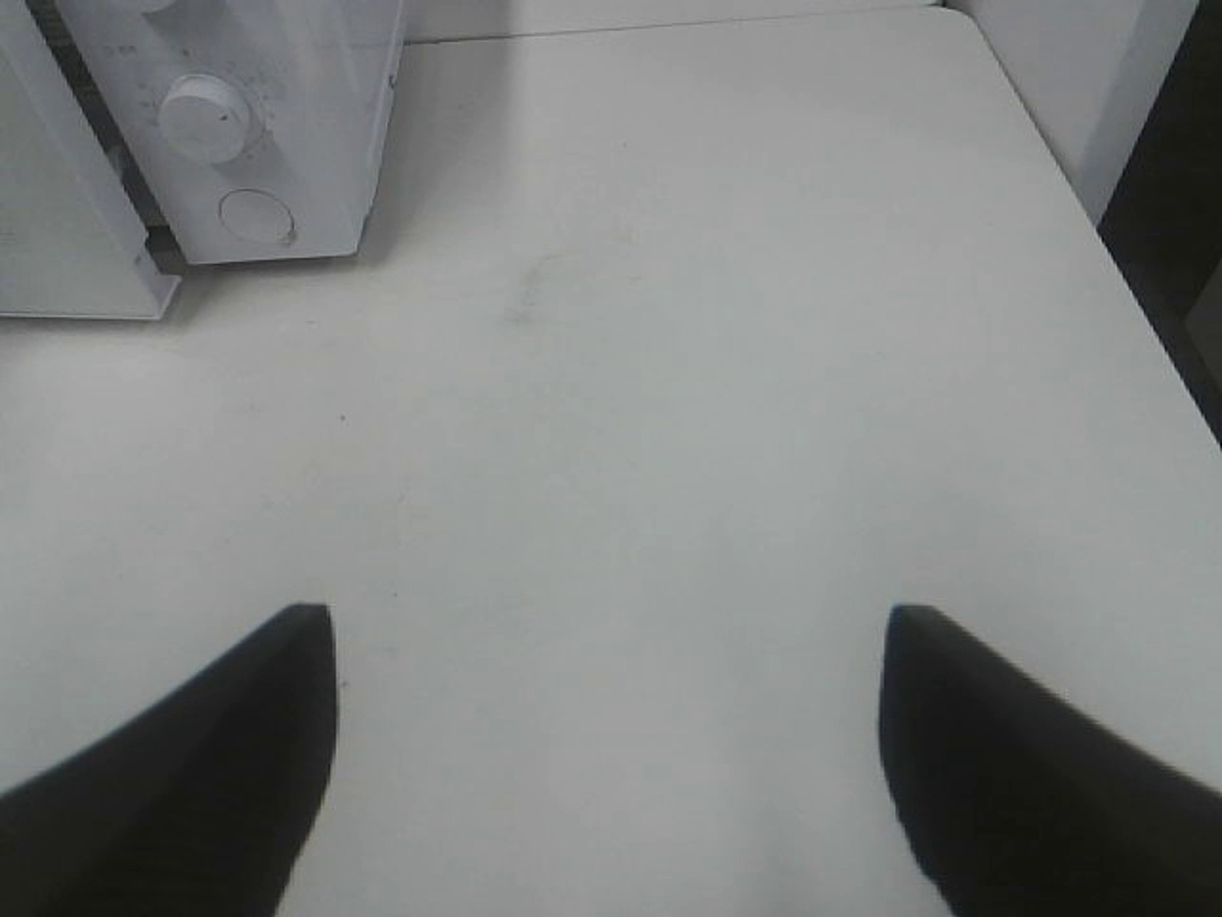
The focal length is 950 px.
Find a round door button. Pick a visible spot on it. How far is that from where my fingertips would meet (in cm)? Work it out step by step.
Where the fingertips would meet: at (612, 668), depth ≈ 12.0 cm
Round door button: at (205, 119), depth ≈ 43.3 cm
Forward = object depth - fingertip depth = 43.3 - 12.0 = 31.3 cm
Right of the fingertips ≈ -18.3 cm
Down from the fingertips ≈ -16.7 cm
Total distance = √(forward² + right² + down²) = √(31.3² + (-18.3)² + (-16.7)²) = 39.9 cm
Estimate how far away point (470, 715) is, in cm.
36.2
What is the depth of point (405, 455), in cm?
44.6
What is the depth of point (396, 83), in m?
0.66
